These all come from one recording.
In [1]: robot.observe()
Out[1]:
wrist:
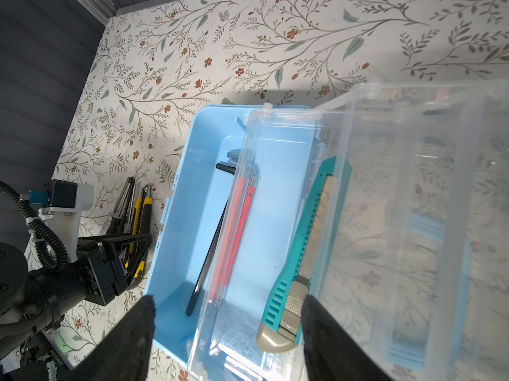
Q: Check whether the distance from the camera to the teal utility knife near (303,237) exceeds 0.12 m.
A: Yes
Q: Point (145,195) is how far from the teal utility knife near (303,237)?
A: 0.293 m
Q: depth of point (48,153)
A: 0.505 m
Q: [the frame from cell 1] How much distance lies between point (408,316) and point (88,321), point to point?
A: 0.478 m
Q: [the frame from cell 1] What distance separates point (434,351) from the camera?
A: 0.213 m
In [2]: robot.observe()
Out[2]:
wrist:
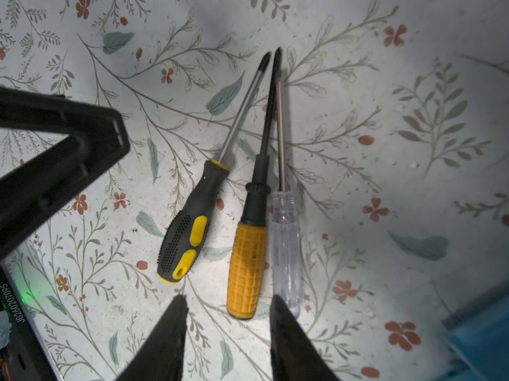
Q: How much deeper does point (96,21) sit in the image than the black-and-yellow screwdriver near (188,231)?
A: 0.033 m
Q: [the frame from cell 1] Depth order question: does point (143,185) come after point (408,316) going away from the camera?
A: Yes
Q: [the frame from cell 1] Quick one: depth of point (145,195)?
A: 0.358 m
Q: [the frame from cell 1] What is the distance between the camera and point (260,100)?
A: 0.322 m
